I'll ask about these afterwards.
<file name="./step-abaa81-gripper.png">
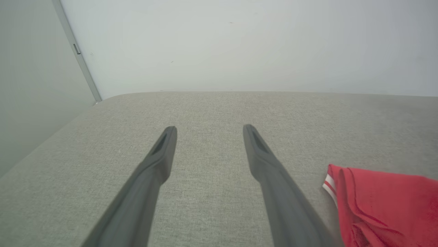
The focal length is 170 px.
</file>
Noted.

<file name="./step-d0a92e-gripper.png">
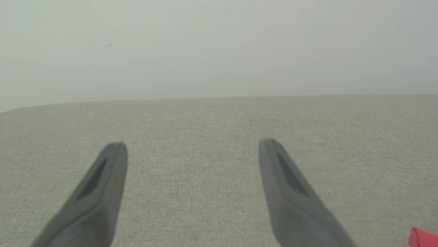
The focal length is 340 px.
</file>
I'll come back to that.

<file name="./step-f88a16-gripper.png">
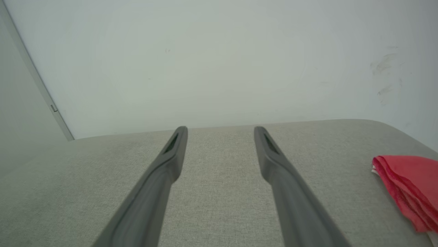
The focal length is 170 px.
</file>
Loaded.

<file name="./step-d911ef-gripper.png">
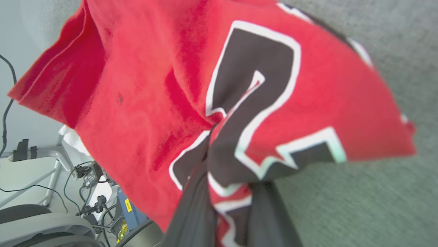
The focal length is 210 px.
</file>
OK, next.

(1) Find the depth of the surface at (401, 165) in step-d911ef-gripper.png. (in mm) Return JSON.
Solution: {"estimate_mm": 83}
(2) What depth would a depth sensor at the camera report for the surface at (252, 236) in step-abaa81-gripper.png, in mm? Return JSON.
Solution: {"estimate_mm": 164}
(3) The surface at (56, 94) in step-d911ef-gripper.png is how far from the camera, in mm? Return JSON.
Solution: {"estimate_mm": 172}
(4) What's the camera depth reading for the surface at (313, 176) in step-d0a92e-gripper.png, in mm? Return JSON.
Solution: {"estimate_mm": 306}
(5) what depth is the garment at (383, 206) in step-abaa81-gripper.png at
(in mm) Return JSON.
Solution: {"estimate_mm": 140}
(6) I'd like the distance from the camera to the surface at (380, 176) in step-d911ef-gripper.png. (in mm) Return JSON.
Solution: {"estimate_mm": 88}
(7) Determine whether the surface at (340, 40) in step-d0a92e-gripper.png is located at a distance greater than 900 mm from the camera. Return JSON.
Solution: {"estimate": false}
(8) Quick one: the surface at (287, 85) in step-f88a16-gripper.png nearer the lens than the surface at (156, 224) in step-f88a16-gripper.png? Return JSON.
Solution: {"estimate": false}
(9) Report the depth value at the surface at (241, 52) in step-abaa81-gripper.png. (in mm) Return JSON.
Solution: {"estimate_mm": 576}
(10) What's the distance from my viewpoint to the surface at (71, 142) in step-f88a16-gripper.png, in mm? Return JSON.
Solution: {"estimate_mm": 619}
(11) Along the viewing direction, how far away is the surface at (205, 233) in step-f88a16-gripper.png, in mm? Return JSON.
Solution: {"estimate_mm": 220}
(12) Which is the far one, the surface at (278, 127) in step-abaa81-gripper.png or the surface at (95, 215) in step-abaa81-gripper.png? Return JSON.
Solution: {"estimate": "surface at (278, 127) in step-abaa81-gripper.png"}
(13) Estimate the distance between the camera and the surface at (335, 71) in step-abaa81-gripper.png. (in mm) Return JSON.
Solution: {"estimate_mm": 579}
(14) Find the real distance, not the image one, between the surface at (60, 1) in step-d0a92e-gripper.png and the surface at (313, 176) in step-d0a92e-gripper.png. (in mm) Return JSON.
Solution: {"estimate_mm": 553}
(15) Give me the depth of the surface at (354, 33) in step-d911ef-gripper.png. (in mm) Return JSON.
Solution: {"estimate_mm": 87}
